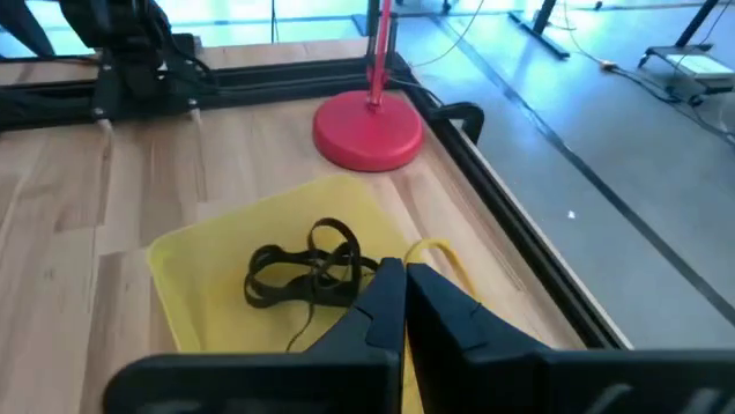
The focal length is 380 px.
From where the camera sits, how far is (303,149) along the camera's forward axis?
0.480m

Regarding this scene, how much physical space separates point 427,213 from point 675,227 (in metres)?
1.879

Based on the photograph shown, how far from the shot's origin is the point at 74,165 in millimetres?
423

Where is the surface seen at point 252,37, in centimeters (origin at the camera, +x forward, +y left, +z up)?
(251.2, 76.8, 113.1)

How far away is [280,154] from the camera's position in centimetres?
47.0

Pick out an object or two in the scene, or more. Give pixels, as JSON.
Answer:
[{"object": "thin yellow band", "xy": [451, 257]}]

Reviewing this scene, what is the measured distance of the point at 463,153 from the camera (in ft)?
1.611

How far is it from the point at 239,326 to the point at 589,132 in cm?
237.1

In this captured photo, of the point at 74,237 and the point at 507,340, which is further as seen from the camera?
the point at 74,237

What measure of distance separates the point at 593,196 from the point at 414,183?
1693mm

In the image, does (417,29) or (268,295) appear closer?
(268,295)

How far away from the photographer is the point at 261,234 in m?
0.347

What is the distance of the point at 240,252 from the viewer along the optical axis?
0.348 metres

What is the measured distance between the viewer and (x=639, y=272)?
1518 mm

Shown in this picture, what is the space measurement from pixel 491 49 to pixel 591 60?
30.09 inches

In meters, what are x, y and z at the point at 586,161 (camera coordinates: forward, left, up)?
(1.976, -1.168, 0.244)

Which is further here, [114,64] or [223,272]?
[114,64]

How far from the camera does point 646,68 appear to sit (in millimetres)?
2740
